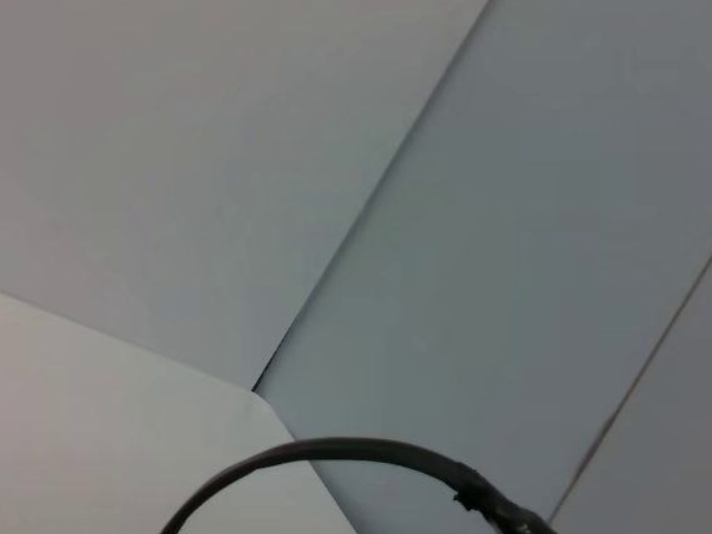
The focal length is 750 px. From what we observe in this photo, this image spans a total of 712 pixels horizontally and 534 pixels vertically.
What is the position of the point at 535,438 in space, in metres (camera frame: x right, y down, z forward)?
(0.133, 0.127, 0.559)

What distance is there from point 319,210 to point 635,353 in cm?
38.6

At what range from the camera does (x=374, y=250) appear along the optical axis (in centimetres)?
79.3

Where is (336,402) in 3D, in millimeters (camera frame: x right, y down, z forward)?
(-19, 134, 746)

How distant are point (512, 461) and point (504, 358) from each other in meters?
0.083

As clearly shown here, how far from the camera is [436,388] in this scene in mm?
653

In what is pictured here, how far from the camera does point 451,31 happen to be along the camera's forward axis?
79.6cm

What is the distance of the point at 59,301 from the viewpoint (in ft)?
2.389

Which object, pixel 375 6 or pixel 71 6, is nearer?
pixel 71 6

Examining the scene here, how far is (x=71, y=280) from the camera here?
2.384 ft

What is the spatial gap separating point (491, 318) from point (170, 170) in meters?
0.335

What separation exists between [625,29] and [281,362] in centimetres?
48.0

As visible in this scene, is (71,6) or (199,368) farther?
(199,368)

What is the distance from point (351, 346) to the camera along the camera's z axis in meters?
0.762

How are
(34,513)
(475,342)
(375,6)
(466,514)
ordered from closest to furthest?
(34,513)
(466,514)
(475,342)
(375,6)

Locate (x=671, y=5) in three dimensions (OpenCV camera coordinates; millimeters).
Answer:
(255, -212, 615)

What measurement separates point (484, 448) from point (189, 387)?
0.306 m

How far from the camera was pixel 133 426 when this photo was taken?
1.949 ft

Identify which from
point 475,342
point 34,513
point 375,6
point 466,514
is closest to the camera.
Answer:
point 34,513

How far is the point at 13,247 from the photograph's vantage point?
2.284ft

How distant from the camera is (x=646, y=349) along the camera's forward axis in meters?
0.520

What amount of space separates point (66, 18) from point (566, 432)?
527 mm

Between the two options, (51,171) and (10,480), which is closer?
(10,480)
